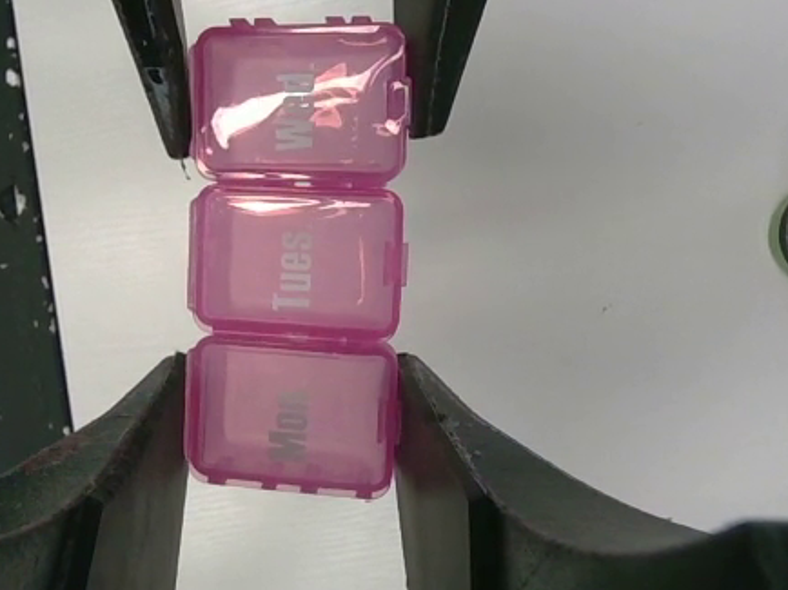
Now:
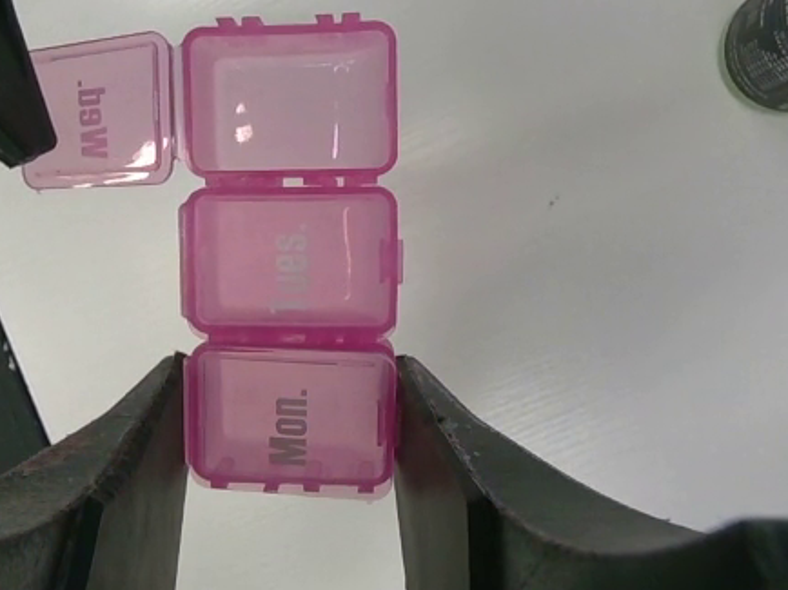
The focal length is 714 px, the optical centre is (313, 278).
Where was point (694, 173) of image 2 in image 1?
[728, 315]
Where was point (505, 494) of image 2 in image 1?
on the gripper
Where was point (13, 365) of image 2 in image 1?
[53, 328]
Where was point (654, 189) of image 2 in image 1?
[692, 320]
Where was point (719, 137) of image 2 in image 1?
[756, 291]
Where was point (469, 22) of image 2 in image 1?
[574, 135]
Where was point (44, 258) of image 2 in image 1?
[115, 234]
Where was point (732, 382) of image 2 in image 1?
[716, 499]
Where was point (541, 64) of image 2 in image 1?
[626, 188]
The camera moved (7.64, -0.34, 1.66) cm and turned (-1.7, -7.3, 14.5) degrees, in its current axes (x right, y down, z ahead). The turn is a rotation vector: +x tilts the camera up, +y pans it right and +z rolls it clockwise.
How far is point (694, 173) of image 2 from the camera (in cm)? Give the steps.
Same point in image 1: (728, 315)
Lens distortion: small
Corrected for the turn = (728, 315) rotated by (1.7, 7.3, -14.5) degrees = (853, 170)
Disparity in x = 853 - 694 = 159 px
Pixels from centre = 853 - 313 = 540 px
Depth = (focal length * move right - pixels from centre * move ahead) / disparity = (714 * 7.64 - 540 * 1.66) / 159 = (5454.96 - 896.4) / 159 = 4558.56 / 159 = 28.7 cm
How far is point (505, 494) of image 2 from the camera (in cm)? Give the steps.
Same point in image 1: it moves with the camera, so can't triangulate
Depth by eye ≈ 8.0 cm
